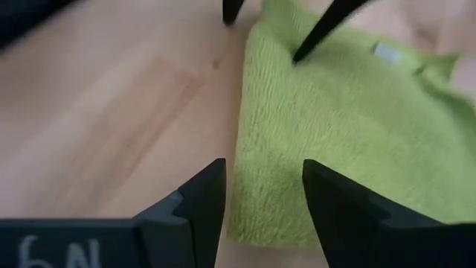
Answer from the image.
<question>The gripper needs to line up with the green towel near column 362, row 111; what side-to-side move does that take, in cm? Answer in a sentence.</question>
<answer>With respect to the gripper tips, the lateral displacement of the green towel near column 362, row 111 is 6.9cm to the right.</answer>
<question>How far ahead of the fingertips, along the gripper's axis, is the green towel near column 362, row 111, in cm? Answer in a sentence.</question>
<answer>For the fingertips to be even with the green towel near column 362, row 111, the arm must advance 5.6cm.</answer>
